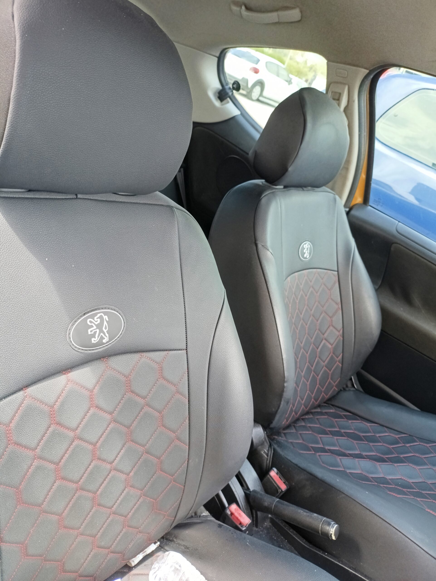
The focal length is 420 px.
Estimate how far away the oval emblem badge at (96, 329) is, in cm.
53.9
